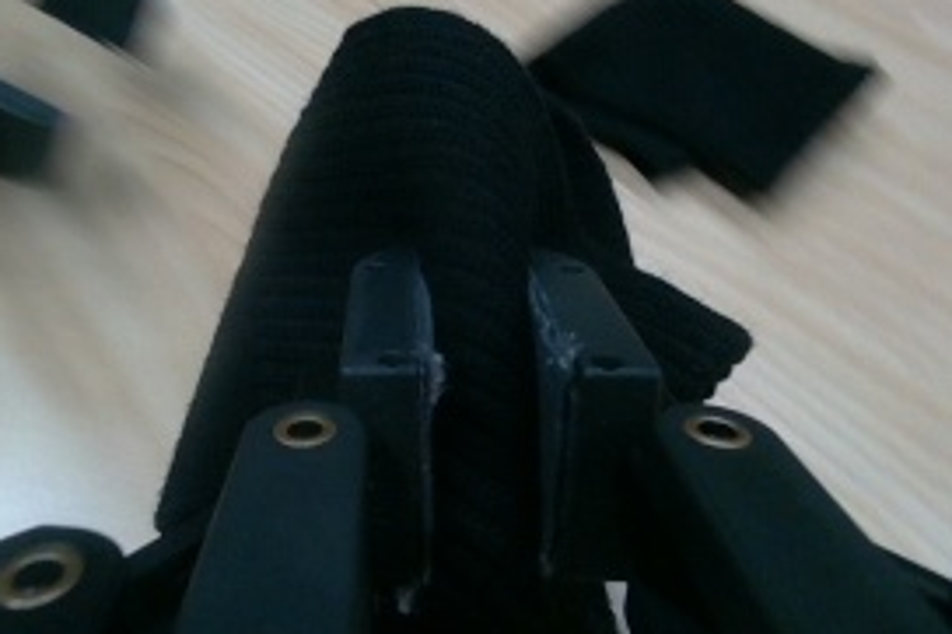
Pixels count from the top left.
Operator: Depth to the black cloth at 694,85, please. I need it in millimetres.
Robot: About 257 mm
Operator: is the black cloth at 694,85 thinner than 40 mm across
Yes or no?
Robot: No
